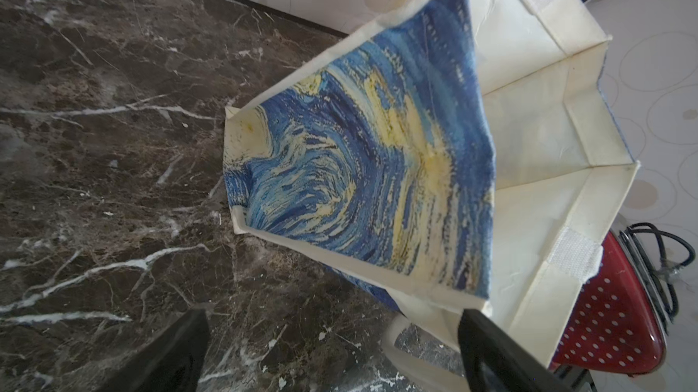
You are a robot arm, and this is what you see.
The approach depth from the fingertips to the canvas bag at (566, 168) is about 7 inches.
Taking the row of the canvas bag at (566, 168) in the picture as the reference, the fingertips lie below it.
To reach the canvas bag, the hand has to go right.
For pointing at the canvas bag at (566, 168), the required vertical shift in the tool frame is down.
